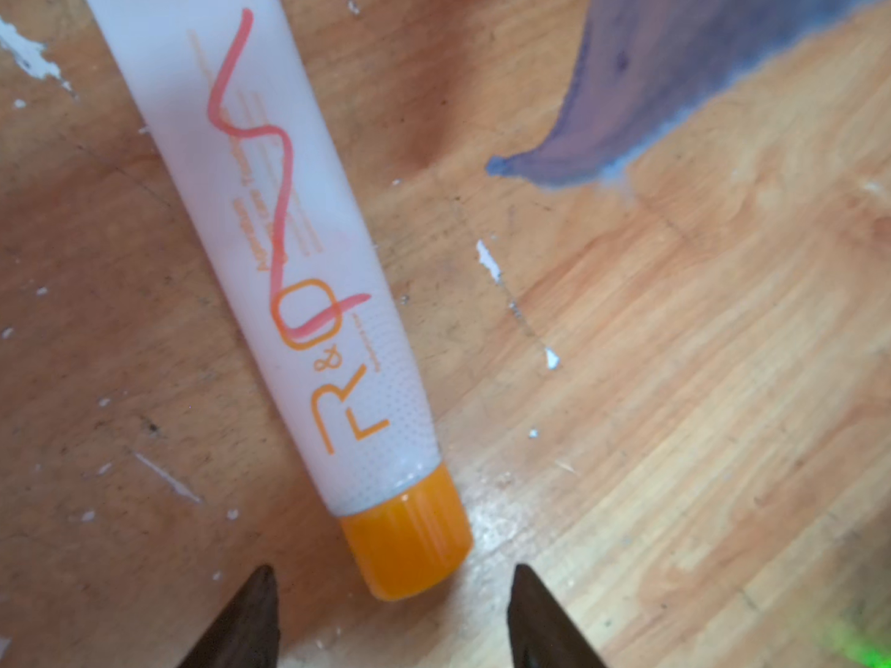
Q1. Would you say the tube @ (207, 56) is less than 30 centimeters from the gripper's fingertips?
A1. yep

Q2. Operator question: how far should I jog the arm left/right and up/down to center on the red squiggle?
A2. 1.4 centimeters left and 5.3 centimeters up

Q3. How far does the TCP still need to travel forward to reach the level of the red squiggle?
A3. 2.6 centimeters

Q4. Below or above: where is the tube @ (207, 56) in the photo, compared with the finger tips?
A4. above

